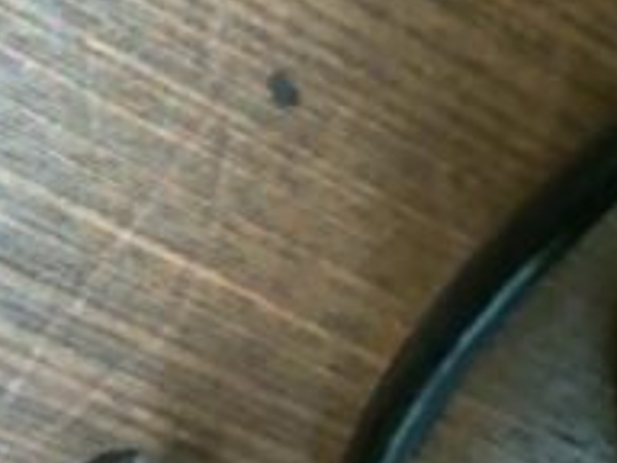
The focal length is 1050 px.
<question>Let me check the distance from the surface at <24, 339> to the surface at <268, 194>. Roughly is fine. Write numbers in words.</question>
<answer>Twenty-seven millimetres</answer>
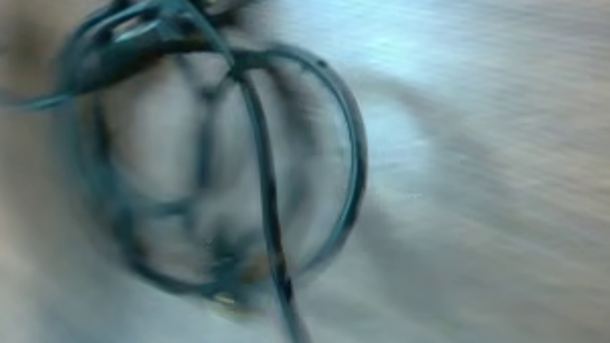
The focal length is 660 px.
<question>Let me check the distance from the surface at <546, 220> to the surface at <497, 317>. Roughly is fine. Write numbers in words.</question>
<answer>Thirty-eight millimetres</answer>
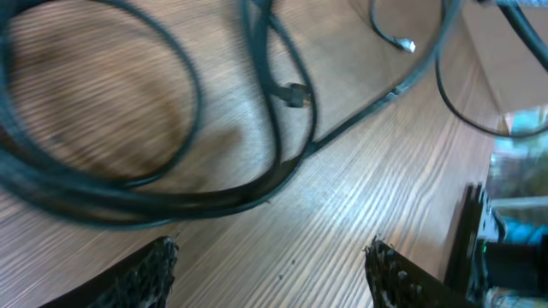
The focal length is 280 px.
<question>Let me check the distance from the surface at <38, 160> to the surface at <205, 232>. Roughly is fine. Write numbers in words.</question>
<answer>Ninety-three millimetres</answer>
